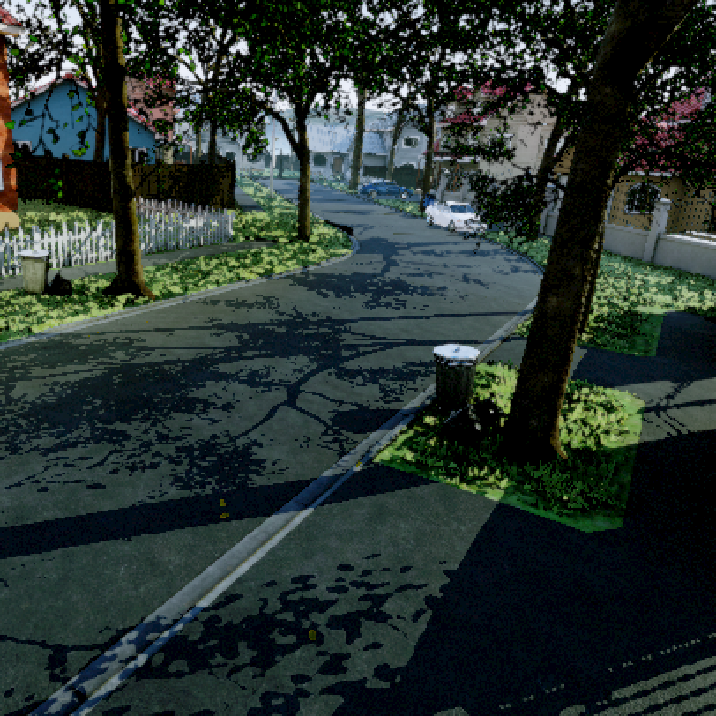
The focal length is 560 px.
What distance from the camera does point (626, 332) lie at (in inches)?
541

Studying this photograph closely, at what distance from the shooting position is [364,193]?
45813mm

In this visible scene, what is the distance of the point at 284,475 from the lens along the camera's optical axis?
6.82 m

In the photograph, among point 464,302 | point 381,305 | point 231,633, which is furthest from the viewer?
point 464,302

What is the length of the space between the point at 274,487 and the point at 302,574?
1411 millimetres

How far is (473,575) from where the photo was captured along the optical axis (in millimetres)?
5490

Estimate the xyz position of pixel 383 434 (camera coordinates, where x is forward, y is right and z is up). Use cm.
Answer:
(806, 31, -103)

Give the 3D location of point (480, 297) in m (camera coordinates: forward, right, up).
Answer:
(16.23, 3.37, 1.78)

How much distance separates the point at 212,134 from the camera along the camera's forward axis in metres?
32.3

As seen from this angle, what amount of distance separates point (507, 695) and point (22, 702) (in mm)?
3369

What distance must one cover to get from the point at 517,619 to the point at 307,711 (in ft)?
6.34

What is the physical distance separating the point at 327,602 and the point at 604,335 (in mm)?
10241

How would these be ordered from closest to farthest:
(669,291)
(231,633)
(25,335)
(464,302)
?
1. (231,633)
2. (25,335)
3. (464,302)
4. (669,291)

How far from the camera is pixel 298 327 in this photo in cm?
1212

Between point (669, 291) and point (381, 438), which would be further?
point (669, 291)

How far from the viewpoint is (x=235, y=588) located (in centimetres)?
508

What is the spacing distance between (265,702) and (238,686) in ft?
0.75

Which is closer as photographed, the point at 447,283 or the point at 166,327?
the point at 166,327

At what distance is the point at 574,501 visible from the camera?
682 centimetres

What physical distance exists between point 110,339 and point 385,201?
1388 inches

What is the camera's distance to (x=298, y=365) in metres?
10.1

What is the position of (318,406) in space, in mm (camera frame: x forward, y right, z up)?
(8613, -637, -699)
